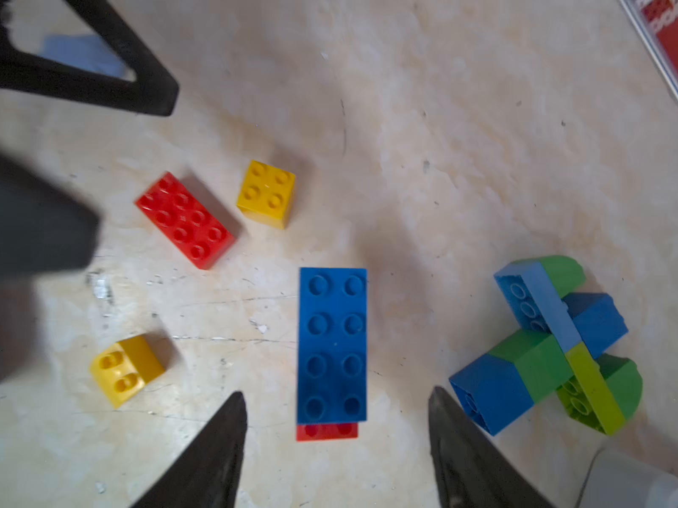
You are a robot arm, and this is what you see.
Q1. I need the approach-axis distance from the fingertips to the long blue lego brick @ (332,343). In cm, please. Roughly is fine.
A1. The long blue lego brick @ (332,343) lies ahead of the gripper tips, along the gripper axis, by 3 centimetres.

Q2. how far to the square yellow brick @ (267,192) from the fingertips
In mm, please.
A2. The distance from the fingertips to the square yellow brick @ (267,192) is 137 millimetres.

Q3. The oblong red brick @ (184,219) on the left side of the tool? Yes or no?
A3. yes

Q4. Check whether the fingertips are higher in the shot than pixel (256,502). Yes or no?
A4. Yes.

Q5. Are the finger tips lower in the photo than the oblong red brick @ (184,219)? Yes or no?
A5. Yes.

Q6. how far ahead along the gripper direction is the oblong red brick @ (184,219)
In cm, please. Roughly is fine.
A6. The forward distance from the fingertips along the gripper's axis to the oblong red brick @ (184,219) is 13 centimetres.

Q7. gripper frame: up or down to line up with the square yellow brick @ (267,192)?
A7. To aim directly at the square yellow brick @ (267,192), the end effector must shift, in its own frame, up.

